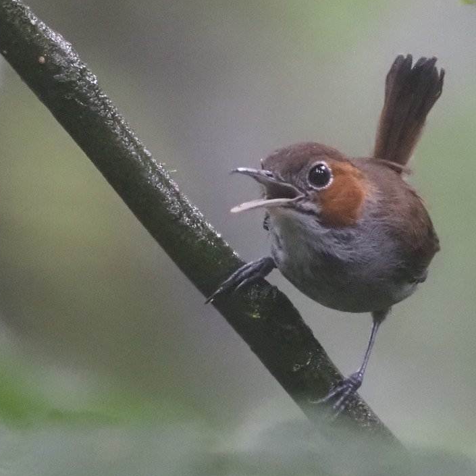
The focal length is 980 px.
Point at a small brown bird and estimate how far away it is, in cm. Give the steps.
Position in the image: (352, 215)
Edge pixels: (321, 400), (410, 57)
Apparent size = √((410 - 321)² + (400 - 57)²) = 354 px
True size ≈ 9.6 cm
Depth = focal length · true size / apparent size = 980 · 9.6 / 354 = 26.6 cm
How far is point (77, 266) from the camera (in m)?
0.35
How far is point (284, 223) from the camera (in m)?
0.25
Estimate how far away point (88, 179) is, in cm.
36.8
